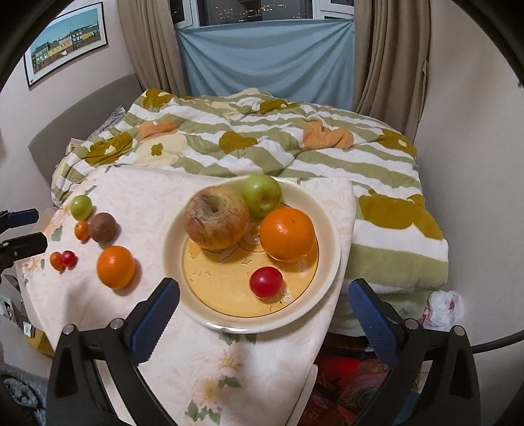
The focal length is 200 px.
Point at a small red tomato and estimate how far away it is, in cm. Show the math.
Position in the image: (266, 280)
Edge pixels: (250, 287), (282, 276)
Apparent size = sqrt((282 - 250)**2 + (287 - 276)**2) = 34 px
True size ~ 3.3 cm
Depth = focal length * true size / apparent size = 200 * 3.3 / 34 = 19.4 cm
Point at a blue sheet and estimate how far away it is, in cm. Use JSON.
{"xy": [295, 59], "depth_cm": 100.8}
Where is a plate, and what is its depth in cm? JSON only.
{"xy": [217, 296], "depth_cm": 20.1}
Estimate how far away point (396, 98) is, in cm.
83.8
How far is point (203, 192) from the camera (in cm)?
20.7
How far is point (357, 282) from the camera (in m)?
0.099
